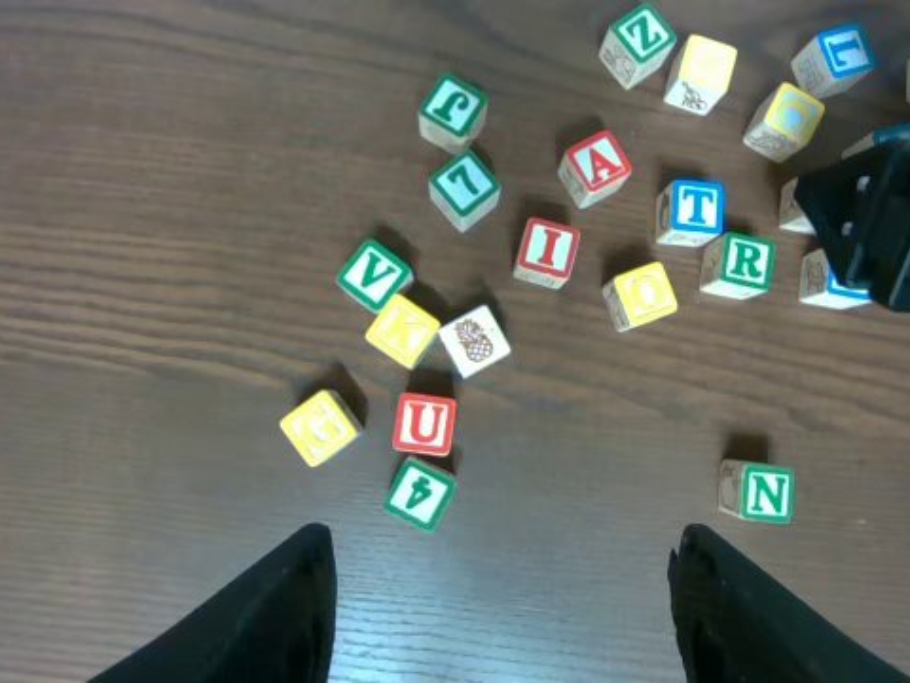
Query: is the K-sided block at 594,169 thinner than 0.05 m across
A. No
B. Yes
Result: B. Yes
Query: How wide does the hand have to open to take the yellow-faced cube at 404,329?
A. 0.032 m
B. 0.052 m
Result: A. 0.032 m
